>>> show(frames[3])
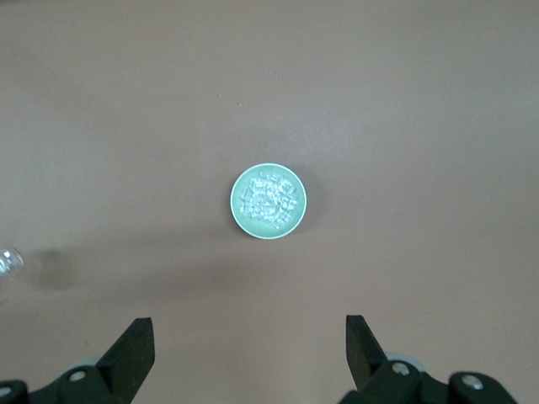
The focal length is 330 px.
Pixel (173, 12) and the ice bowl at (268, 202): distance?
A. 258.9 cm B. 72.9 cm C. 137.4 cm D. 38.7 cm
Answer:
D
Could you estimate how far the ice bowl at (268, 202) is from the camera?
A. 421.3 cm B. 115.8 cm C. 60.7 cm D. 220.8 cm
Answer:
C
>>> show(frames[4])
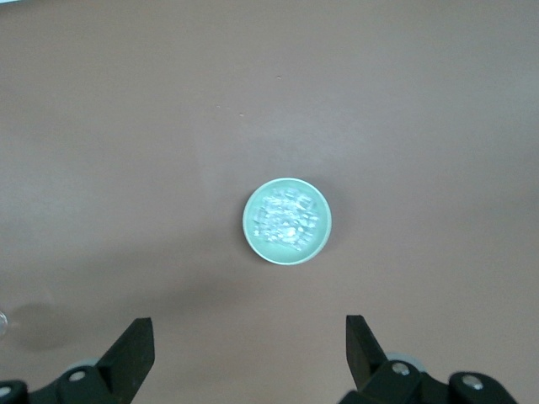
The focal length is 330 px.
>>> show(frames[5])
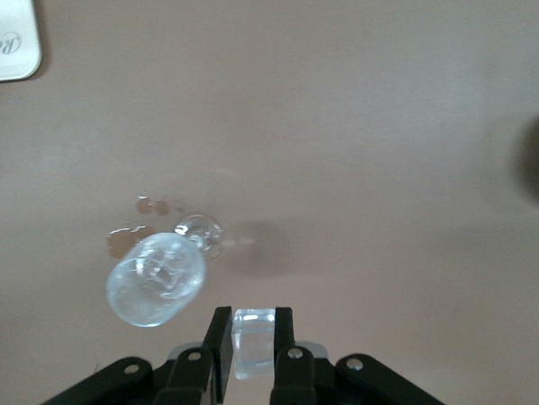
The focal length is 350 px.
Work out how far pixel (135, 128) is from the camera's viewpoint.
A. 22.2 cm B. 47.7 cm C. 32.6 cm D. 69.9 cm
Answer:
B
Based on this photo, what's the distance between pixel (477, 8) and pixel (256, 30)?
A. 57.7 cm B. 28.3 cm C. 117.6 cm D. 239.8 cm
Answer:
B
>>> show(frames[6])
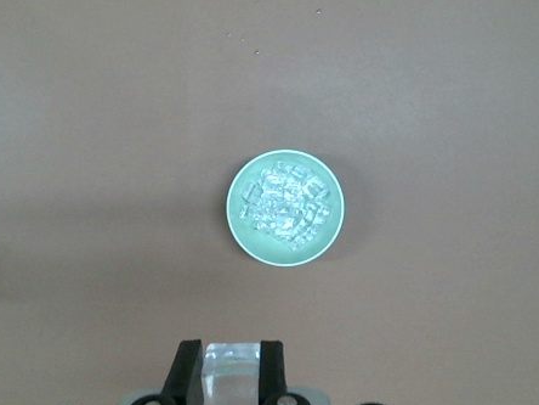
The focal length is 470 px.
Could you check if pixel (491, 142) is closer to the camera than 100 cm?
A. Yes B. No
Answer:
A
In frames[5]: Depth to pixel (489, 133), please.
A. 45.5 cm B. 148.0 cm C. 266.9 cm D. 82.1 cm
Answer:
A
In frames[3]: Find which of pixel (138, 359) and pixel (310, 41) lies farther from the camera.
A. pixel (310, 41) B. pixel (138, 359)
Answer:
A
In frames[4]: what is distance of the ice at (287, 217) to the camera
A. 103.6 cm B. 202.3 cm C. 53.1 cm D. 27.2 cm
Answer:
C
